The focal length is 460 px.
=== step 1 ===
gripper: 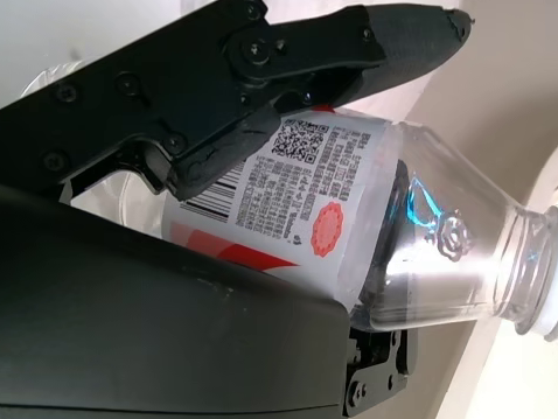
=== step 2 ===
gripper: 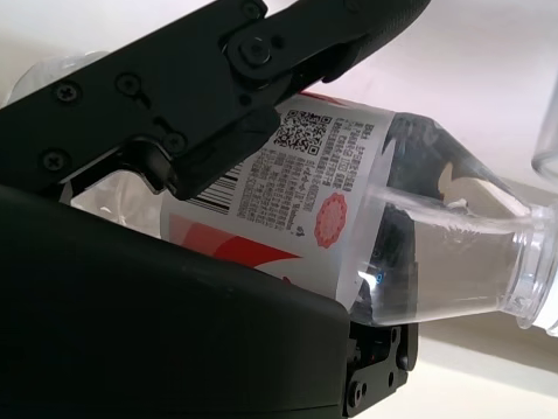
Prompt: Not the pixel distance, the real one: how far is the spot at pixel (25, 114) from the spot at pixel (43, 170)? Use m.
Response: 0.009 m

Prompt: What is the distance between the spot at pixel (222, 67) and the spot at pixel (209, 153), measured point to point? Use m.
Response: 0.015 m

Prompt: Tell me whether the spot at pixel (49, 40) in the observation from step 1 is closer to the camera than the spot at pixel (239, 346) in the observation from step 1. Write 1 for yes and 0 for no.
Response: 0

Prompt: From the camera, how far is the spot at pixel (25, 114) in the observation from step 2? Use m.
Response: 0.070 m

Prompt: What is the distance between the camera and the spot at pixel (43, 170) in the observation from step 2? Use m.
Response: 0.070 m

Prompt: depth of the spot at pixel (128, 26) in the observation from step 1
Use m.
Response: 0.213 m

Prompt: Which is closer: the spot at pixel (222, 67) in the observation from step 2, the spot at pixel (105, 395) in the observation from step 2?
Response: the spot at pixel (105, 395) in the observation from step 2

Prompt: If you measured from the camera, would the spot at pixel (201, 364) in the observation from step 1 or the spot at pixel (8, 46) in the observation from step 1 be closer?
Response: the spot at pixel (201, 364) in the observation from step 1

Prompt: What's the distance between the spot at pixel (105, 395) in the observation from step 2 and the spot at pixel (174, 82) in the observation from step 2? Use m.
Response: 0.048 m

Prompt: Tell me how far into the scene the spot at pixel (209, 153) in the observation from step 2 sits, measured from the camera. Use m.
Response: 0.083 m

